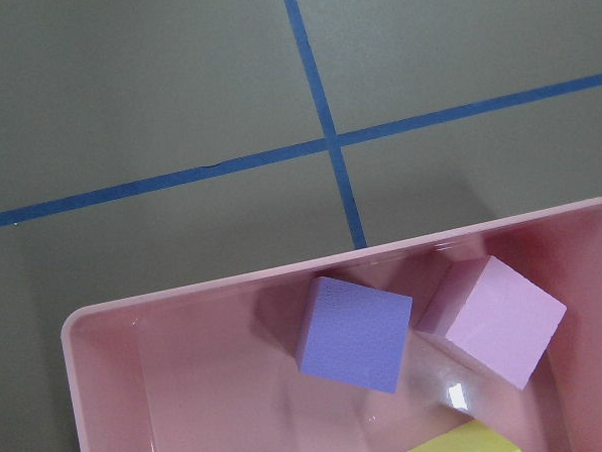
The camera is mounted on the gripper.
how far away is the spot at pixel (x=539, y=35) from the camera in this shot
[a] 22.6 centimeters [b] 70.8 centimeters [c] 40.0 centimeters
[c] 40.0 centimeters
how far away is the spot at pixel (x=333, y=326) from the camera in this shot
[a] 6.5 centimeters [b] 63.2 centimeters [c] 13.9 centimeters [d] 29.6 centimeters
[d] 29.6 centimeters
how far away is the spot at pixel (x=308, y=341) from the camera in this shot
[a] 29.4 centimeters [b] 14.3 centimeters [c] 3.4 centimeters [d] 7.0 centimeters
[a] 29.4 centimeters
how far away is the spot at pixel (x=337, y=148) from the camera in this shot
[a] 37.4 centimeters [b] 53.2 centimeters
[a] 37.4 centimeters
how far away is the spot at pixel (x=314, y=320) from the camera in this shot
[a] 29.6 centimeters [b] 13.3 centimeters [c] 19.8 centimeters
[a] 29.6 centimeters
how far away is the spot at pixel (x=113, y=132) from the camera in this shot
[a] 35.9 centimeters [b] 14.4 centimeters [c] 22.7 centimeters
[a] 35.9 centimeters
